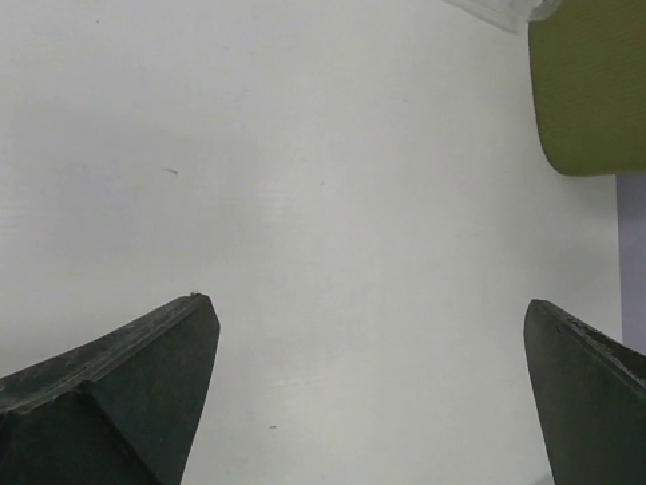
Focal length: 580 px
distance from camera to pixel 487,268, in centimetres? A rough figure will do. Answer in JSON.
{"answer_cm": 53}
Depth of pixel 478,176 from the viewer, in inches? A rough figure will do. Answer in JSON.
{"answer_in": 21}
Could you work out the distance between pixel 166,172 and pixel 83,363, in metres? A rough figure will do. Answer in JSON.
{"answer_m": 0.25}
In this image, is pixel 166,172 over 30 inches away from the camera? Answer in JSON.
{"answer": false}
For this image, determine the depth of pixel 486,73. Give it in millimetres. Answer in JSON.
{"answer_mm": 544}
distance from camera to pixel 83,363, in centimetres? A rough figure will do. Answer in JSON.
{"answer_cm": 10}
